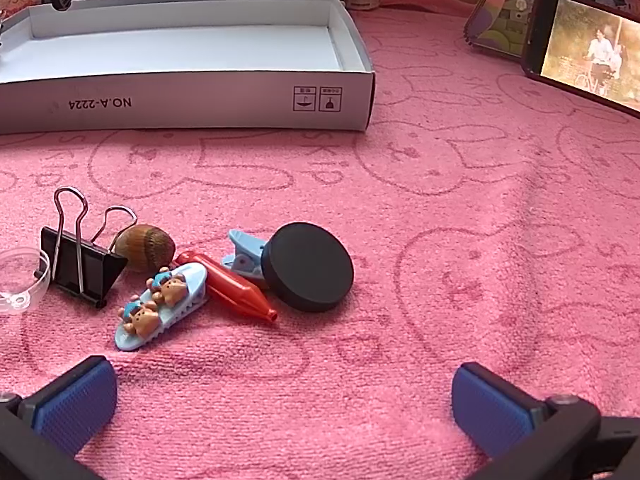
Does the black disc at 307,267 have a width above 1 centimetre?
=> yes
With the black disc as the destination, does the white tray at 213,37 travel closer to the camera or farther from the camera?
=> closer
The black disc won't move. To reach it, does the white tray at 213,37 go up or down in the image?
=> down
